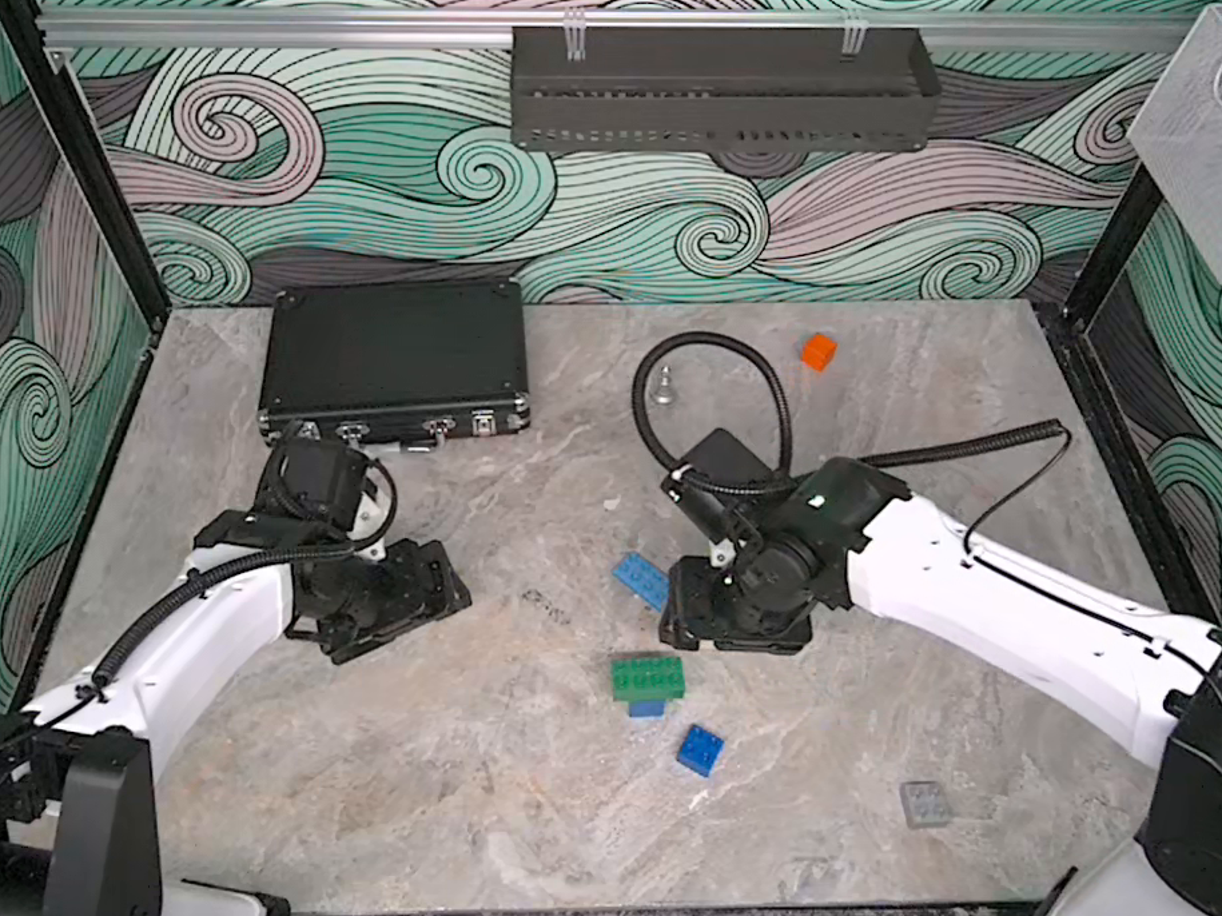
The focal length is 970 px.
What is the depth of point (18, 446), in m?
0.982
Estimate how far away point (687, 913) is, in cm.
81.5
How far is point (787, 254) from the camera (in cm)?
121.4
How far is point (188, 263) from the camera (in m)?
1.232
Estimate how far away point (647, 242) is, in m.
1.209
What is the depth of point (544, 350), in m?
1.203
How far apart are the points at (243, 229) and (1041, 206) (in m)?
0.970
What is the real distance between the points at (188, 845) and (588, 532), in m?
0.464
